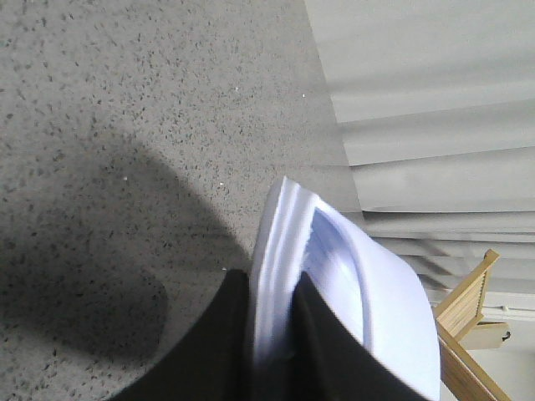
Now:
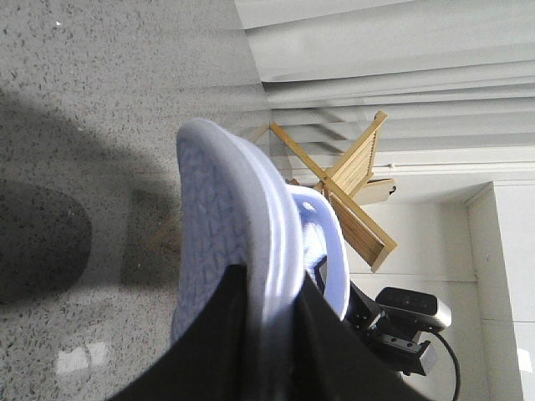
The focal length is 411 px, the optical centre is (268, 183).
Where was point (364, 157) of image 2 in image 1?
[473, 297]
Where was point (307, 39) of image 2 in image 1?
[411, 177]
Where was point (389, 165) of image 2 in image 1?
[502, 308]
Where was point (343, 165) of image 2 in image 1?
[450, 305]
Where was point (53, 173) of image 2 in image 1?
[198, 305]
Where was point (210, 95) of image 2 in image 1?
hidden
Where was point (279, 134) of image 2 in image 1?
hidden
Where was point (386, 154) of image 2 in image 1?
[498, 295]
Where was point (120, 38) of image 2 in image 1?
[258, 187]
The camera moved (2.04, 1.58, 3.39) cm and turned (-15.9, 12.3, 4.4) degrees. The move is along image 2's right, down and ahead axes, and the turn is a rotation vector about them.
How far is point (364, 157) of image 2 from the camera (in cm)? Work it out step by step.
Same point in image 1: (473, 297)
Lens distortion: small
With the camera's turn undone = (473, 297) rotated by (15.9, -12.3, -4.4) degrees = (370, 165)
Shift in y = 165 - 157 = 8 px, too small to triangulate
Estimated depth ~ 116.3 cm
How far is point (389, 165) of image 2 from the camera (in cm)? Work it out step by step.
Same point in image 1: (502, 308)
Lens distortion: small
With the camera's turn undone = (502, 308) rotated by (15.9, -12.3, -4.4) degrees = (394, 172)
Shift in y = 172 - 165 = 7 px, too small to triangulate
Estimated depth ~ 147.3 cm
